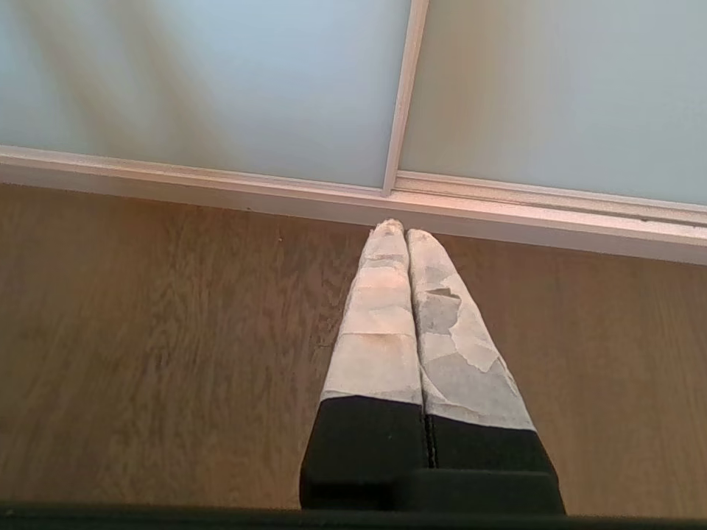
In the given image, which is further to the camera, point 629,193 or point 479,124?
point 629,193

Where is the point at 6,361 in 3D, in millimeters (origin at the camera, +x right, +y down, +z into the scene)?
(-517, 143, 707)

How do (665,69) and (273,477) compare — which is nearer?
(665,69)

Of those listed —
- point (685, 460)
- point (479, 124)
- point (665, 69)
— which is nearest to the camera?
point (665, 69)

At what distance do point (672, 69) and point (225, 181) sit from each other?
0.626 metres

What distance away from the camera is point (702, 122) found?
57.1 centimetres

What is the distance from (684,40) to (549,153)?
0.641 feet

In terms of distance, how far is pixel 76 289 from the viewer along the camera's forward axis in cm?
76.0

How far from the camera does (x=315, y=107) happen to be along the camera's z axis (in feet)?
2.055

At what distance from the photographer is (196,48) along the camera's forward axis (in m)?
0.564

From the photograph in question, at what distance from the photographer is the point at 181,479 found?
648 mm

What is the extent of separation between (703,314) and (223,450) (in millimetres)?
802

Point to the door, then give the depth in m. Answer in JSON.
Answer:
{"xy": [143, 80], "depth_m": 0.619}

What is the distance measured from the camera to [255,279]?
780mm

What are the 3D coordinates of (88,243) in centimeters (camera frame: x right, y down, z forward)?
(-44.4, -3.6, 79.7)

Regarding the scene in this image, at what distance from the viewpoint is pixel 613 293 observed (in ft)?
2.597

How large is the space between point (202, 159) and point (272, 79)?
22.3 cm

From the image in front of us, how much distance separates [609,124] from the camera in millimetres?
590
